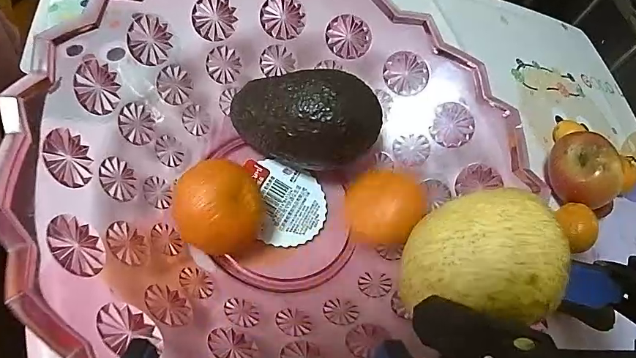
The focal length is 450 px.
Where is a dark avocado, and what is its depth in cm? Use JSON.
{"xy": [305, 118], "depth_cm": 22.0}
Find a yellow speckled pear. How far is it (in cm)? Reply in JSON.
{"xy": [487, 252], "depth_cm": 13.9}
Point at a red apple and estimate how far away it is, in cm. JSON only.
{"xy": [583, 170], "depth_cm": 27.2}
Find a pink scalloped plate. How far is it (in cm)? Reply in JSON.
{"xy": [88, 121], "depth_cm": 20.0}
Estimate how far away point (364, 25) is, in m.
0.254
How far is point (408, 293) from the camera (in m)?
0.165
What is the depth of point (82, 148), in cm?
19.5
